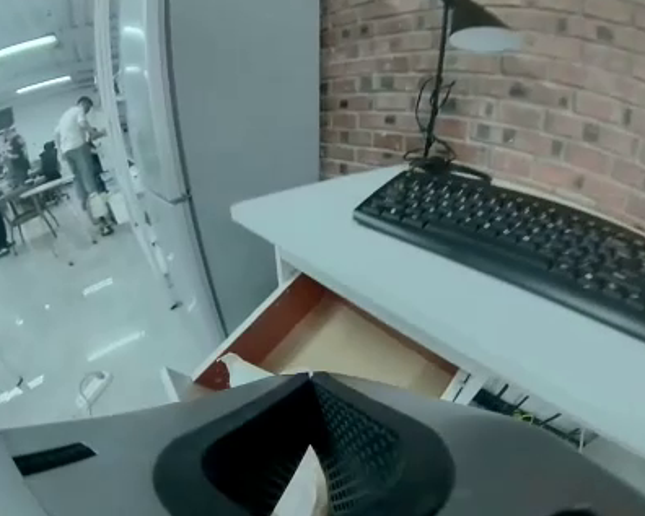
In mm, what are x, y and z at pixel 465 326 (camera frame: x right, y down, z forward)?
(103, 50, 162)

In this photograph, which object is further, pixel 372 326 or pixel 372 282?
pixel 372 326

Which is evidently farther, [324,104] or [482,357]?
[324,104]

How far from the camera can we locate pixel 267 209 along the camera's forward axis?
0.322 m

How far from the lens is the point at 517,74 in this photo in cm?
40.5

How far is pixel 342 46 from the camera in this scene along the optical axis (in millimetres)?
662

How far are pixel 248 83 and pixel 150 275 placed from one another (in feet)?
4.788

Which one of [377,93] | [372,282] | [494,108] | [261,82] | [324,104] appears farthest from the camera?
[324,104]

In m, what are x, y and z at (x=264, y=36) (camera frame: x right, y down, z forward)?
(-0.154, -0.594, 0.514)

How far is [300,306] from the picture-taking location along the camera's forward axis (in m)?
0.432

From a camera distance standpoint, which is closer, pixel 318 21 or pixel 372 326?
pixel 372 326

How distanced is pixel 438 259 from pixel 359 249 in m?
0.077

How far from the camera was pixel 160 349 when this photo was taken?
1047 mm

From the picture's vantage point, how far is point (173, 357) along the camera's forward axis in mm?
1014

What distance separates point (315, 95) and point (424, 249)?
2.394 ft

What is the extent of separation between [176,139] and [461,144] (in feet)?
2.367

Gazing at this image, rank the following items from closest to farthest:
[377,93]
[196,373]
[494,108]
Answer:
[196,373], [494,108], [377,93]

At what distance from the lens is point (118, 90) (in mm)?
645

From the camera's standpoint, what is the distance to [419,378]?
348 millimetres

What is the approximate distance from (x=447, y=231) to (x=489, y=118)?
0.526m

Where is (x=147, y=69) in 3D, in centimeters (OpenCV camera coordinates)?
(-38.2, -41.0, 38.4)

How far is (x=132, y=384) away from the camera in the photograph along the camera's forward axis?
2.931 ft

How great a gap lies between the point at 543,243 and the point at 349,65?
80.3cm
